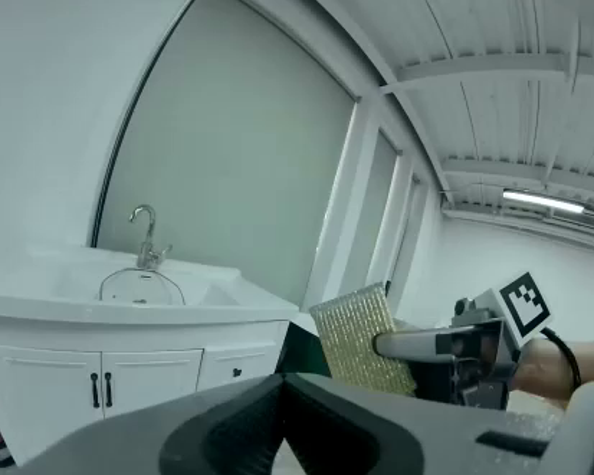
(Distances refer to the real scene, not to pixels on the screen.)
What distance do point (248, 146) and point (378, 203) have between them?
176.3cm

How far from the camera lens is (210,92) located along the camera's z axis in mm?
1111

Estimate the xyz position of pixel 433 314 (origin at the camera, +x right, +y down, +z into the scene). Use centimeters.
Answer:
(262.5, 138.3, 363.6)

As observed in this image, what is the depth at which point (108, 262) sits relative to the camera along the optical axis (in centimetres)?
69.7

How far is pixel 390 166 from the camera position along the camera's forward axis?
8.680 feet

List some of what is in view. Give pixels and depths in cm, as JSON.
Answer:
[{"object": "sponge", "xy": [360, 336], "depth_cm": 21.3}, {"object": "faucet", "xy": [147, 252], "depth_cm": 79.8}]

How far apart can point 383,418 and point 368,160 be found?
2161 millimetres

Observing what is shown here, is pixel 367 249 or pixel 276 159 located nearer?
pixel 276 159

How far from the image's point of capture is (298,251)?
1.749 m

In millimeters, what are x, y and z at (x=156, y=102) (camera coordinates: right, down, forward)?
(-700, -719, 920)

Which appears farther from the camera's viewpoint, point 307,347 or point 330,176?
point 330,176

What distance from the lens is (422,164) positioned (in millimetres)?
2922

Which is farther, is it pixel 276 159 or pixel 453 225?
pixel 453 225

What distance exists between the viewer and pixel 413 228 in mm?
3130

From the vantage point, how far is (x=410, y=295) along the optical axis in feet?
10.622

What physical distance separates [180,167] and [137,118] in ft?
1.103

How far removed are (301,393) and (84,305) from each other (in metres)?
0.550

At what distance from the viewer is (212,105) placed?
1.130 metres
